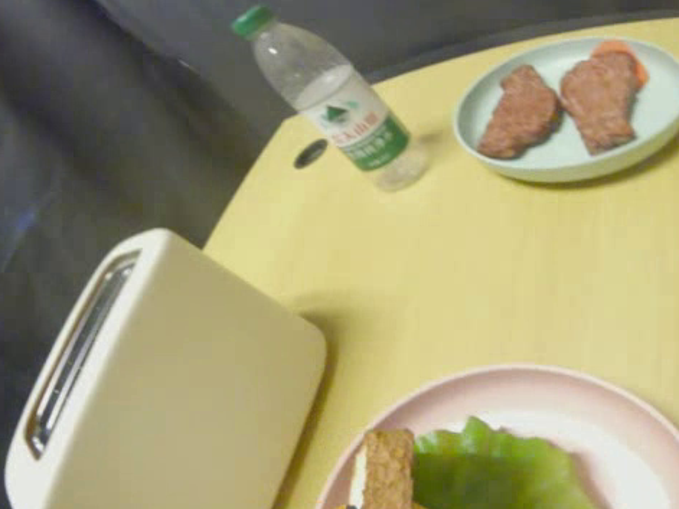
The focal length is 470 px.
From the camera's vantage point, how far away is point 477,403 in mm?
228

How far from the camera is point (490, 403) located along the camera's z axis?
0.734ft

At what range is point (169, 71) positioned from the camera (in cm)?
79.6

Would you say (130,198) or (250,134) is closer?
(130,198)

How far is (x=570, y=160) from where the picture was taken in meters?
0.317

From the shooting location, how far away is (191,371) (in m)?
0.256

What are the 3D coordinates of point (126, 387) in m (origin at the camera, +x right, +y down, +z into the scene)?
(-0.117, 0.076, 0.226)

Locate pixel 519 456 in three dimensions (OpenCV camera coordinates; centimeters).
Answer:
(7.8, 9.9, 17.7)

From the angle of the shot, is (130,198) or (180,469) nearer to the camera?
(180,469)

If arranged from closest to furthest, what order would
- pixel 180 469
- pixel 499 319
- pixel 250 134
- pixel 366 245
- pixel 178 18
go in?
pixel 180 469 < pixel 499 319 < pixel 366 245 < pixel 178 18 < pixel 250 134

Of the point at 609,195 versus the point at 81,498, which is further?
the point at 609,195

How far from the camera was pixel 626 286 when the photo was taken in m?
0.235

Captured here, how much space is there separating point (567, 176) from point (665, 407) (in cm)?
19.0

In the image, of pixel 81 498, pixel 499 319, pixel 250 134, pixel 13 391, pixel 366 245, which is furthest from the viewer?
pixel 250 134

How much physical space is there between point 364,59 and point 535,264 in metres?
0.548

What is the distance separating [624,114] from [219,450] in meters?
0.387

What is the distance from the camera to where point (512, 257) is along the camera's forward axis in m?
0.303

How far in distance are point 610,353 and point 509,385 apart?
2.35 inches

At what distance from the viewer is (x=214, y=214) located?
854mm

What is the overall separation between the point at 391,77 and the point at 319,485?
0.664 m

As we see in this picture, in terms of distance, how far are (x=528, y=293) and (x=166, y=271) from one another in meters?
0.217

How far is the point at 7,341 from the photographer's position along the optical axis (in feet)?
1.937

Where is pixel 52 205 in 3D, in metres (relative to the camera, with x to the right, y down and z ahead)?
(-0.464, -0.109, 0.663)
